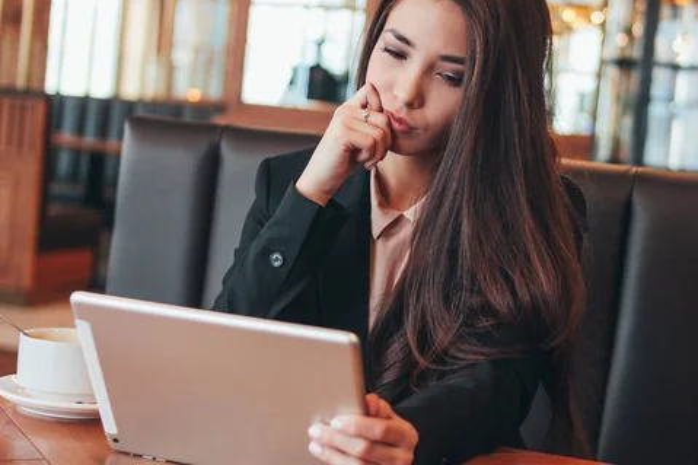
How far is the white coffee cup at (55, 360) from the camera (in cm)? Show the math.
Opposite edges: (16, 377), (89, 377)
True size ≈ 7.2 cm
Size in pixels = 89 - 16 = 73 px
Focal length ≈ 1130 px
Depth = focal length * true size / size in pixels = 1130 * 7.2 / 73 = 111.5 cm
